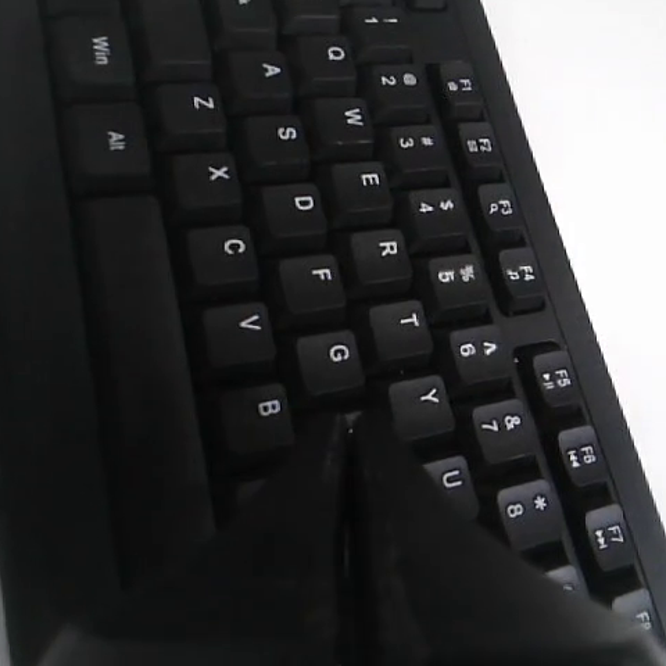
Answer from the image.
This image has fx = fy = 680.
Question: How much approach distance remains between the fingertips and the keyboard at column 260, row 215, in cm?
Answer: 5.9

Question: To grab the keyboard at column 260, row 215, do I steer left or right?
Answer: left

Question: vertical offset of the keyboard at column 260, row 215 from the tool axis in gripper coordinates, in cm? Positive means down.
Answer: -3.7

